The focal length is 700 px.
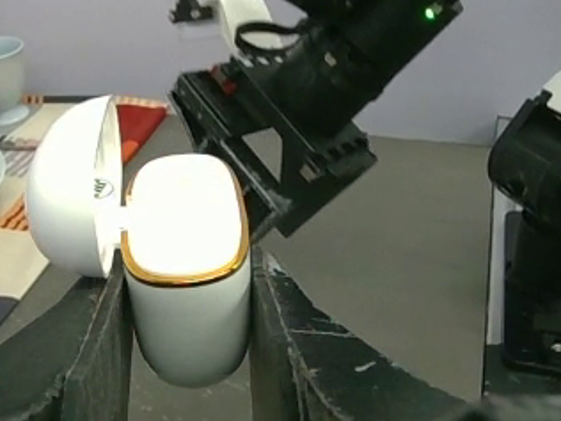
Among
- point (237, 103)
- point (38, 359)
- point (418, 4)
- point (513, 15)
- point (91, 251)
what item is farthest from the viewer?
point (513, 15)

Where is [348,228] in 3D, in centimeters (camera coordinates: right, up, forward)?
(6.2, -1.6, 66.4)

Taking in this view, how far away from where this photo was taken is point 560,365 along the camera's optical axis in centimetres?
50.9

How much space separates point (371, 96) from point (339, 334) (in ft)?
1.06

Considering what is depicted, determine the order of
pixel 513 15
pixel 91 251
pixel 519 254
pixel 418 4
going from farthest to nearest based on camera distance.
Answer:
pixel 513 15, pixel 519 254, pixel 418 4, pixel 91 251

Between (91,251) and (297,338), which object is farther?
(91,251)

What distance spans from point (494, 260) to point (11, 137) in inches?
22.26

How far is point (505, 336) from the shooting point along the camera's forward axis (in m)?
0.53

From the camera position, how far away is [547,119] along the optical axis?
0.50 meters

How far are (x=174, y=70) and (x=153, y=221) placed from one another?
814 mm

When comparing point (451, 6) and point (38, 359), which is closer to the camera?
point (38, 359)

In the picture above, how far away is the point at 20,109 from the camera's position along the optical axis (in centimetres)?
87.3

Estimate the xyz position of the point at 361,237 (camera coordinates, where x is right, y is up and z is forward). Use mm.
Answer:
(72, -24, 653)

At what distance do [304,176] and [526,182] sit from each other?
0.583ft

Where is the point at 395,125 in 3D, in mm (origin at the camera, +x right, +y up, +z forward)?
(140, 107, 885)

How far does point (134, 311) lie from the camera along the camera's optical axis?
124 mm

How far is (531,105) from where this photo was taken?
514 mm

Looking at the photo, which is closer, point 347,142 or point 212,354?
point 212,354

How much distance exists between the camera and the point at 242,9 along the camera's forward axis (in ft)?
1.46

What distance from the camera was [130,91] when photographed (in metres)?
0.94

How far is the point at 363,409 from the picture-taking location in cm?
7.3

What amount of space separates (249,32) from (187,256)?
33.6 centimetres

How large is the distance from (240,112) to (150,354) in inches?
11.82
